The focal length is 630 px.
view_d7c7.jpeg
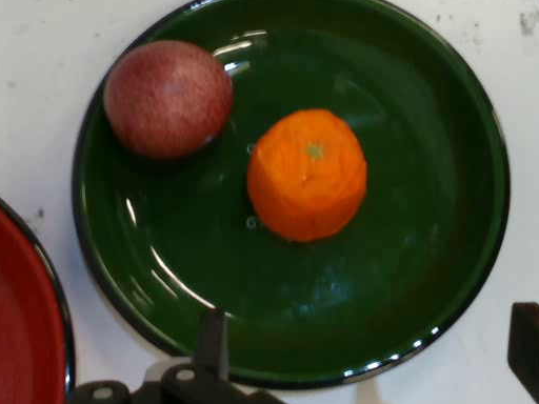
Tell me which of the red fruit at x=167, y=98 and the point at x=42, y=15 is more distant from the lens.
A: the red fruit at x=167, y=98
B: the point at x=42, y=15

B

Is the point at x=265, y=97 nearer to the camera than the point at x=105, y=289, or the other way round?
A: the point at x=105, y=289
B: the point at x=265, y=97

A

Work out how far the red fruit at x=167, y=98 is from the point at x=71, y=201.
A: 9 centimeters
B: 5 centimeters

A

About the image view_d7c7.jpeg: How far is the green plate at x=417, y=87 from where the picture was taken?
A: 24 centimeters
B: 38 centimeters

B

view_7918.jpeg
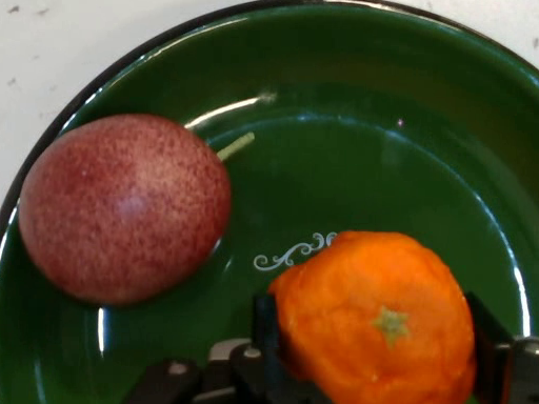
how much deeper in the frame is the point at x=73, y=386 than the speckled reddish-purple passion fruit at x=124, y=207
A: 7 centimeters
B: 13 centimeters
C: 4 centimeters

C

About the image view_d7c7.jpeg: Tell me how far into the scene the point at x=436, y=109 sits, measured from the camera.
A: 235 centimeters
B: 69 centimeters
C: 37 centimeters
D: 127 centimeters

C

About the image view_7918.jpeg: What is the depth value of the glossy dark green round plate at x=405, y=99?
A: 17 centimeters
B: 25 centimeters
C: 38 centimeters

B

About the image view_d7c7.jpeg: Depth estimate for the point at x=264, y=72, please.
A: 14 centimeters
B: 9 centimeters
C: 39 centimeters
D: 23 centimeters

C

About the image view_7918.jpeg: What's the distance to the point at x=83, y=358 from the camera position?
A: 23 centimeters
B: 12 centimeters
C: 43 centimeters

A

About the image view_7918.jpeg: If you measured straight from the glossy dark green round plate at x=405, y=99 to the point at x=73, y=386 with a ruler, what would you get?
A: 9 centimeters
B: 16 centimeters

B

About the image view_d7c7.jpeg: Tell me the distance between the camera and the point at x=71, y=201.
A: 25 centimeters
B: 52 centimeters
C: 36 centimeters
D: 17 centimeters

C

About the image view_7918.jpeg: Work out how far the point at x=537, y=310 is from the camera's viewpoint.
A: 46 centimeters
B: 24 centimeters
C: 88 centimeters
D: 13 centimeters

B

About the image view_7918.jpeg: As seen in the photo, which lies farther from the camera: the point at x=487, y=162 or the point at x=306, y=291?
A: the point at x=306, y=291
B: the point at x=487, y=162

B

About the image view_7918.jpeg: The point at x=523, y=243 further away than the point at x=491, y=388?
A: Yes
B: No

A

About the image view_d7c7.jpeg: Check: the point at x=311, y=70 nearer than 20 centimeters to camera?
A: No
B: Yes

A

